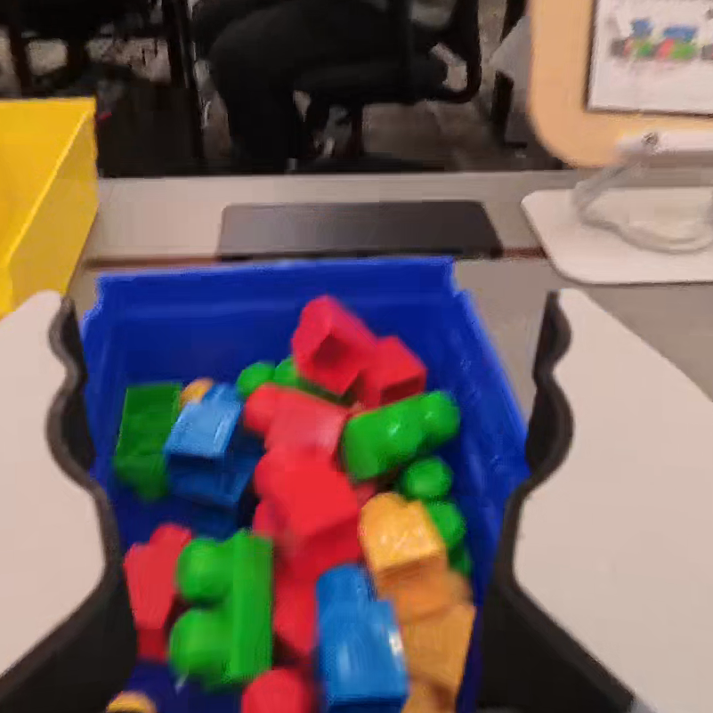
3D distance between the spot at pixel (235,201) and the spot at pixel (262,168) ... 124.9 cm
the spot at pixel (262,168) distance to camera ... 190.1 cm
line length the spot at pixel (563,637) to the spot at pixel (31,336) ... 8.3 cm
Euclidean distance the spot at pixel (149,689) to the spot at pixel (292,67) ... 152.5 cm
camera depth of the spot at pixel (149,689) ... 32.7 cm
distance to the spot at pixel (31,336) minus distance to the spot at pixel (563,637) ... 3.7 cm
